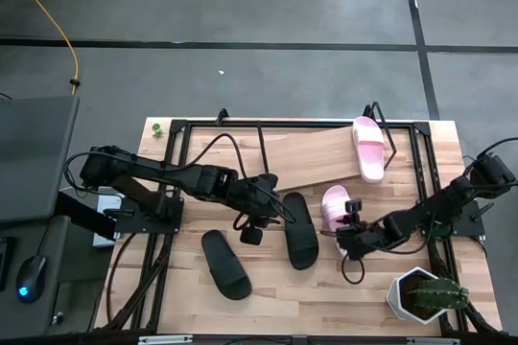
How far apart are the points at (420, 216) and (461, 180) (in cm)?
12.3
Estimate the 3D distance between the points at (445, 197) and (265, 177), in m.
0.436
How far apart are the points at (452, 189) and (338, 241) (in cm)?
33.1
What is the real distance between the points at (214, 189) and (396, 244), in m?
0.462
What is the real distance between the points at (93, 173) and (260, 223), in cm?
38.9
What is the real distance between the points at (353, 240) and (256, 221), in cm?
25.1
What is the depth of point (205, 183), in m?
0.653
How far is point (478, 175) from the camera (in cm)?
70.6
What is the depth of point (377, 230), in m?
0.784
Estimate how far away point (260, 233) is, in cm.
75.6
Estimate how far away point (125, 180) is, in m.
0.760
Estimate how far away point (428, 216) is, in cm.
71.3
